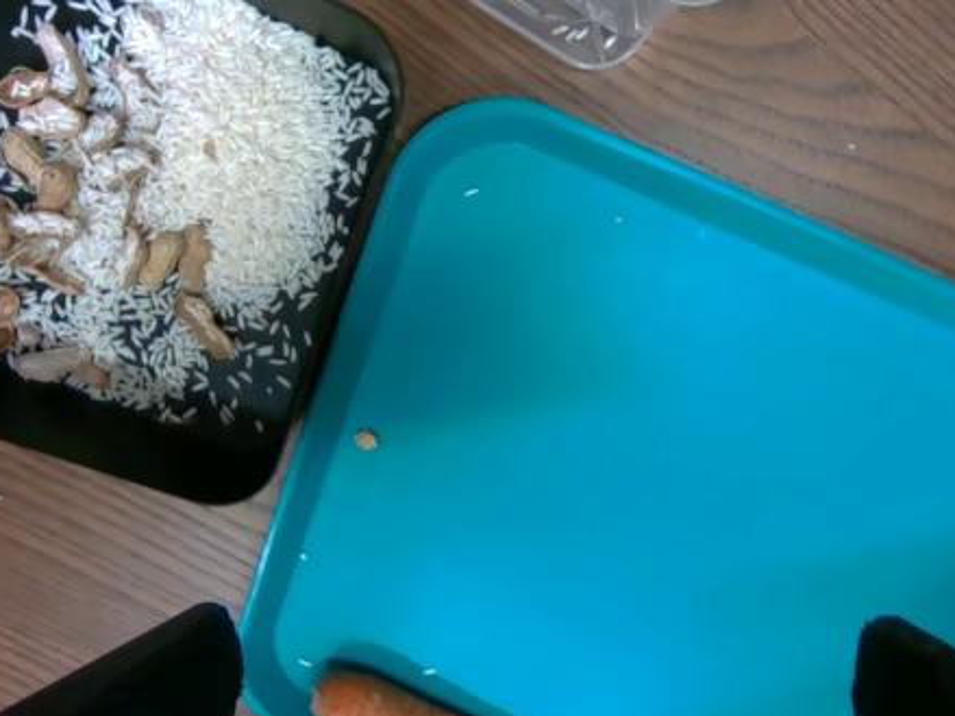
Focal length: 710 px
Q: Along the horizontal axis, is the teal tray @ (745, 445) right of the end effector?
A. No
B. Yes
A: B. Yes
Q: Could you check if the carrot is to the left or right of the teal tray @ (745, 445) in this image?
A. right
B. left
A: B. left
Q: If the robot picked up the teal tray @ (745, 445) and carried it over to the carrot, would it move up or down in the image?
A. up
B. down
A: B. down
Q: Does a 0.1 metres forward stroke of the gripper leave the fingertips short of the carrot?
A. No
B. Yes
A: B. Yes
